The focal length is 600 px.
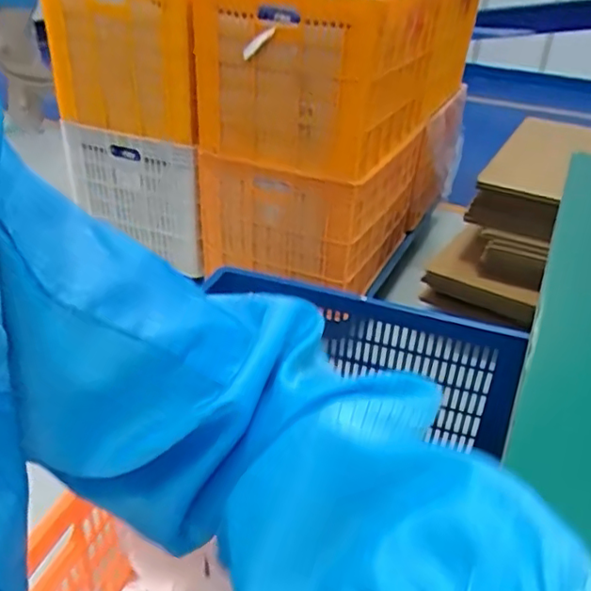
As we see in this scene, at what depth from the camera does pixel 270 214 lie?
157.7cm

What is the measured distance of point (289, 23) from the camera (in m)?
1.374

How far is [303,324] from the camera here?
0.313 m

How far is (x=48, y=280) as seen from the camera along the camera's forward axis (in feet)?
0.762

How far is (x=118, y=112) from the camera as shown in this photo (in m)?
1.625

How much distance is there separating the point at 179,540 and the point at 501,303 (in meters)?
1.458

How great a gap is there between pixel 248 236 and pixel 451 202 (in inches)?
45.18

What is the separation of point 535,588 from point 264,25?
4.718 ft

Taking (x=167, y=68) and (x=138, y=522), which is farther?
(x=167, y=68)

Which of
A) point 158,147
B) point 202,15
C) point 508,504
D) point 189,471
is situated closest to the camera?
point 508,504

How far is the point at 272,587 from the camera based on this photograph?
0.189 metres

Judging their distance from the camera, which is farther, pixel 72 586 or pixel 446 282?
pixel 446 282

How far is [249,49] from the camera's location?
145.9 centimetres

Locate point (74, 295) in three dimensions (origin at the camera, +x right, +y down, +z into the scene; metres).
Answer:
(-0.088, 0.000, 0.239)

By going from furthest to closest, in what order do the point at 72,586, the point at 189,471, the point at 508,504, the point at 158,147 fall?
the point at 158,147, the point at 72,586, the point at 189,471, the point at 508,504

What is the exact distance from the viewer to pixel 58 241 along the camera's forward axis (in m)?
0.245

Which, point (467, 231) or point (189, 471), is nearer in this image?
point (189, 471)

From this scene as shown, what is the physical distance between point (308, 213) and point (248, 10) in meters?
0.488

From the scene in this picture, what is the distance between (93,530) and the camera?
841mm

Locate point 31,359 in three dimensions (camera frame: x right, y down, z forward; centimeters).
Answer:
(-9.8, 2.3, 22.2)

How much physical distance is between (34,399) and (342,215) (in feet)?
4.243

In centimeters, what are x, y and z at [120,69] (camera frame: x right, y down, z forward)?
(-45.1, -58.5, 155.2)

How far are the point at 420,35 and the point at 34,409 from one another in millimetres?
2353
